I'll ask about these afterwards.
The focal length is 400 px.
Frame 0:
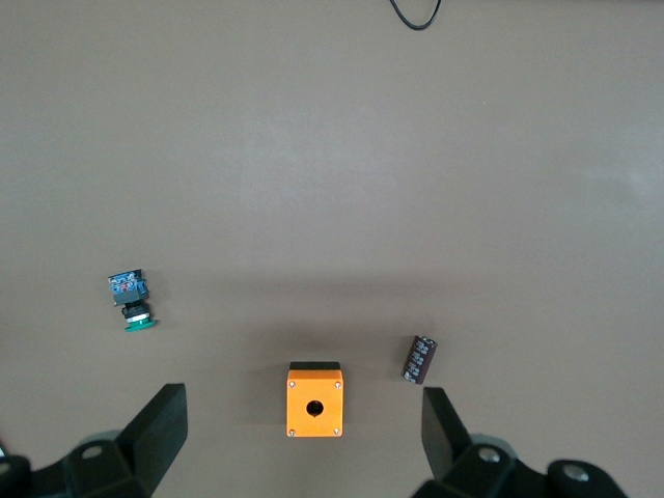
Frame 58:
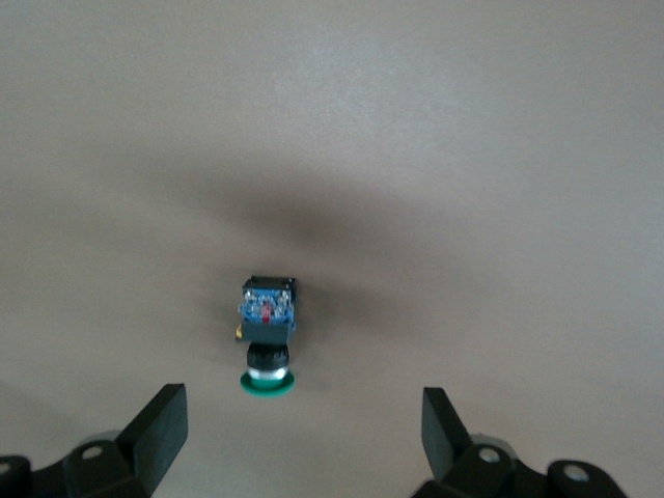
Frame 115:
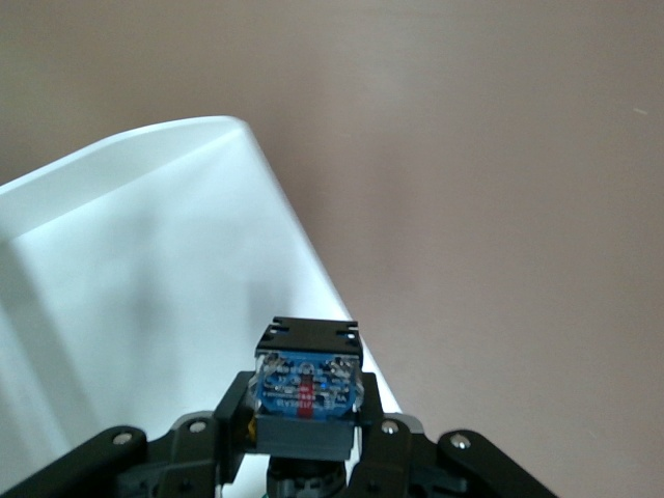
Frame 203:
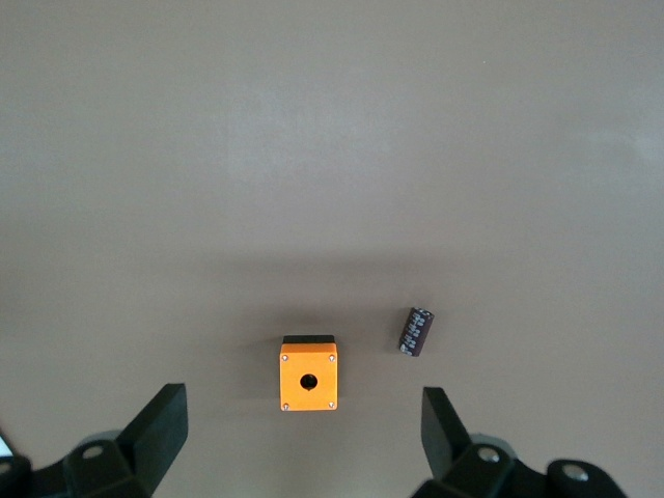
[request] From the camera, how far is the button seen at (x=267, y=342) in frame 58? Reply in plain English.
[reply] The depth at the button seen at (x=267, y=342) in frame 58 is 0.268m.
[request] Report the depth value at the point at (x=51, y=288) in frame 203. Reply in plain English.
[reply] The point at (x=51, y=288) in frame 203 sits 0.530m from the camera.
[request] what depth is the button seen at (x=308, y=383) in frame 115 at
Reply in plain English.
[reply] The button seen at (x=308, y=383) in frame 115 has a depth from the camera of 0.126m.
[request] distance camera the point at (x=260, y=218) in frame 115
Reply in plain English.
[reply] The camera sees the point at (x=260, y=218) in frame 115 at a depth of 0.321m.
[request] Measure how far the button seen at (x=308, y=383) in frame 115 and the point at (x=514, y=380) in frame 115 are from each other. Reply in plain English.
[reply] The estimated distance from the point at (x=514, y=380) in frame 115 to the button seen at (x=308, y=383) in frame 115 is 0.309m.
